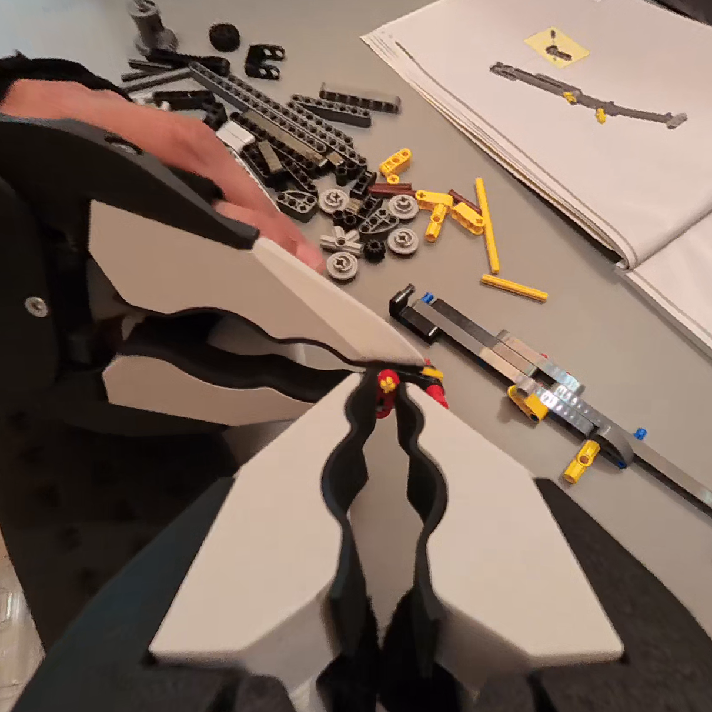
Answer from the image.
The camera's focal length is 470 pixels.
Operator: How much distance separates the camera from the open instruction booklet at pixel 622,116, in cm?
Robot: 34.1
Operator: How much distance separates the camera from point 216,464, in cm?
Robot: 21.9
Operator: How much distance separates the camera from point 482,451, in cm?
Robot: 9.9
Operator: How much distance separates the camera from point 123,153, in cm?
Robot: 13.0
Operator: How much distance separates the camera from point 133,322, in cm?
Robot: 16.9
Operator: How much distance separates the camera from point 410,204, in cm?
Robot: 30.7
